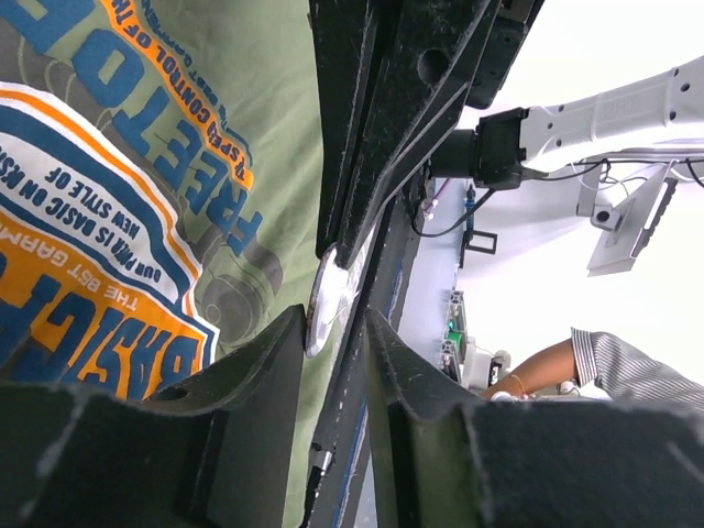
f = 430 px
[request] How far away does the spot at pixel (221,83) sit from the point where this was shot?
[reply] 19.7cm.
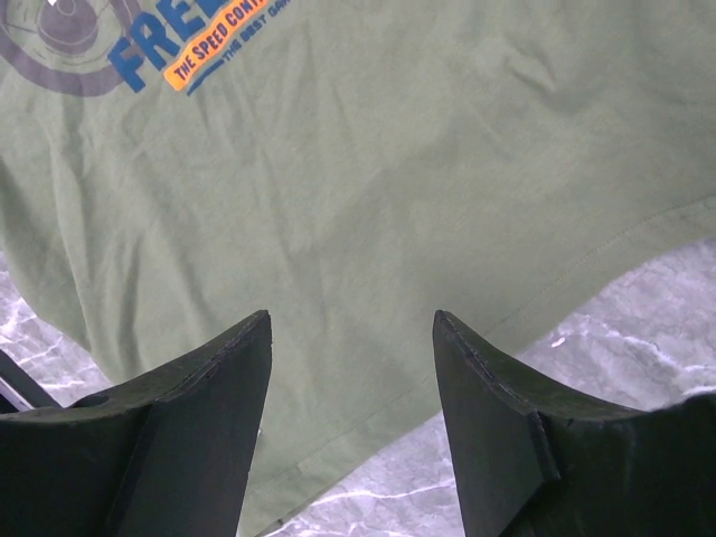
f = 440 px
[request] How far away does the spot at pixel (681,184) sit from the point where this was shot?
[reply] 24.3cm.
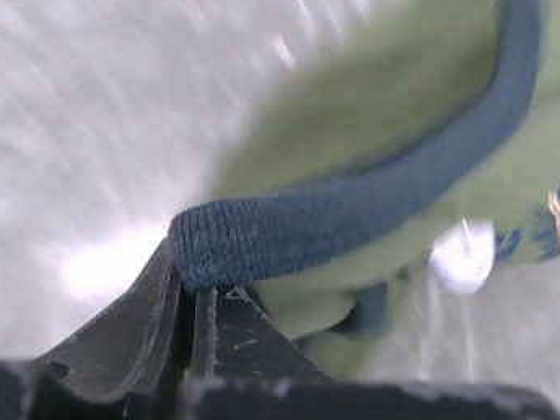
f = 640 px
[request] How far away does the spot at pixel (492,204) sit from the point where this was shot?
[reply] 29.3cm.
